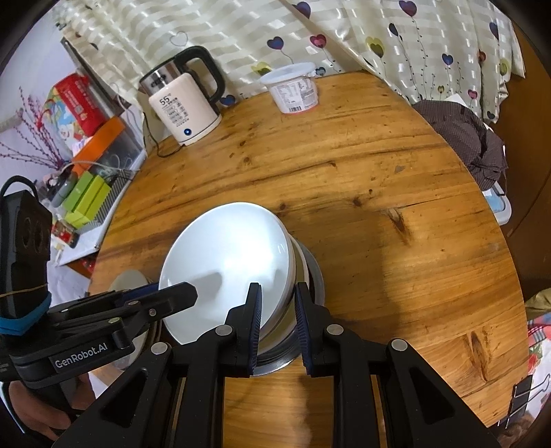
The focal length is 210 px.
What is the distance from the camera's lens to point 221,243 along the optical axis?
0.575ft

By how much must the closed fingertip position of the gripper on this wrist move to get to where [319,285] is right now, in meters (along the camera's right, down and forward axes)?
(0.031, 0.001, 0.022)

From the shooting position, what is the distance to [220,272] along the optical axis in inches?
6.90

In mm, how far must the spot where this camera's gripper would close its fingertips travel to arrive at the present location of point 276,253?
30

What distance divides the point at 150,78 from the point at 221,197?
0.383 m

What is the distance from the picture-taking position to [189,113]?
430 mm

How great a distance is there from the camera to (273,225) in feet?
0.476

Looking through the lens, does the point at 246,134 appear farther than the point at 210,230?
Yes

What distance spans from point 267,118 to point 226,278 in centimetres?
37.7

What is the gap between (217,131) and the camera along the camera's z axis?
47.3 centimetres

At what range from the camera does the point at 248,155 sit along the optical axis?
351 mm

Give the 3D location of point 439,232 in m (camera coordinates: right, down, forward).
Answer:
(0.166, -0.002, 0.167)

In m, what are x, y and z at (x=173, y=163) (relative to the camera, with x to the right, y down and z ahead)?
(-0.259, -0.180, 0.472)

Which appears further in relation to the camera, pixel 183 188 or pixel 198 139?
pixel 198 139

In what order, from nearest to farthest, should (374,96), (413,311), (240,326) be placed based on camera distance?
1. (240,326)
2. (413,311)
3. (374,96)

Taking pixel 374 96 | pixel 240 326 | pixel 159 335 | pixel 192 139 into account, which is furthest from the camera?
pixel 192 139

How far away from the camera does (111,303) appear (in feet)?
0.426

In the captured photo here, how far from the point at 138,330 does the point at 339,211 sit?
8.42 inches

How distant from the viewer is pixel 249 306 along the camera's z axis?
95 mm

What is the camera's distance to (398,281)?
0.536 ft

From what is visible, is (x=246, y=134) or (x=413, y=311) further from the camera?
(x=246, y=134)

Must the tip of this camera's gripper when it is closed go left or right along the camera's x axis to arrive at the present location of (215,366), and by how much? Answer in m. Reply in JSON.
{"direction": "left", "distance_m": 0.021}

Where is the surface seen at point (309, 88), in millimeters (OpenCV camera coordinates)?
(66, -279, 334)

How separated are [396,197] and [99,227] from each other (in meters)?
0.763

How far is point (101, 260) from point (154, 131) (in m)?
0.499

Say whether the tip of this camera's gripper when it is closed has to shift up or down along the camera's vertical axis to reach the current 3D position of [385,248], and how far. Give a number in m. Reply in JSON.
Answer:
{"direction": "up", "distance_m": 0.023}

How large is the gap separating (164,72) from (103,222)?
474 mm
